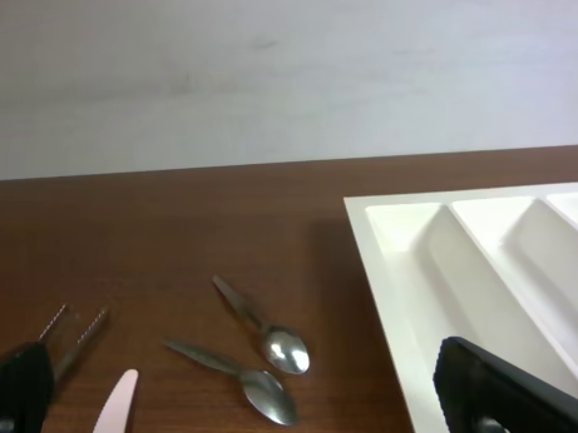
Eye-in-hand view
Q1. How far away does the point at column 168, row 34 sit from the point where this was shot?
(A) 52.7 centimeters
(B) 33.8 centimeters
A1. A

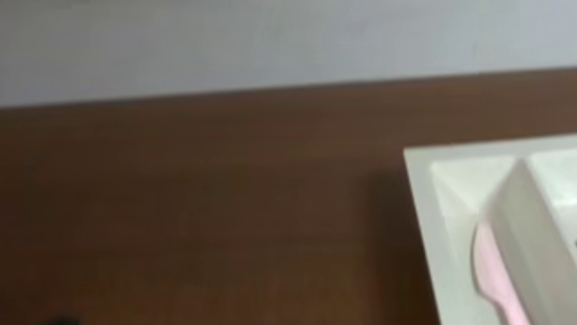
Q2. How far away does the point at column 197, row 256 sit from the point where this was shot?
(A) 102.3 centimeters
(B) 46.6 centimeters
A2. B

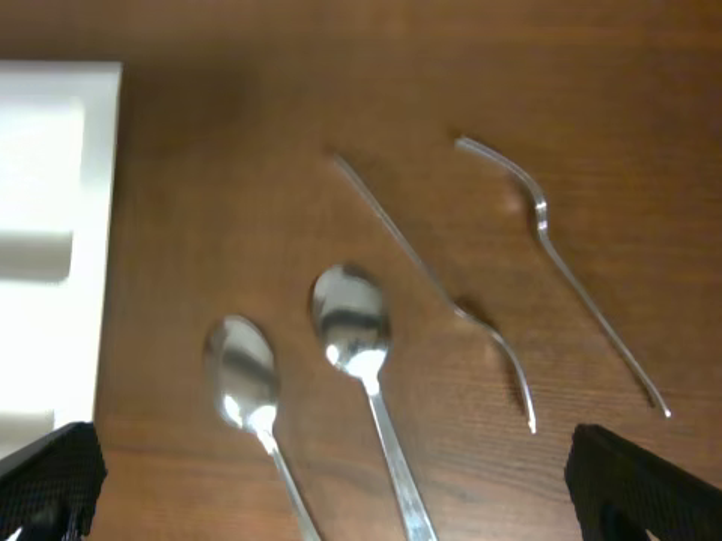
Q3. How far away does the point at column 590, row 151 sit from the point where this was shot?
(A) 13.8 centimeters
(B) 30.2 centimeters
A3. B

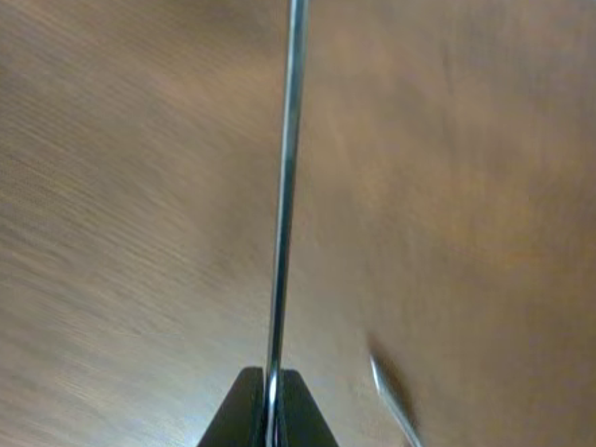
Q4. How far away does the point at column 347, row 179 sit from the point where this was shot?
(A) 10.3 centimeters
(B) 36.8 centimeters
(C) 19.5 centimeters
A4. C

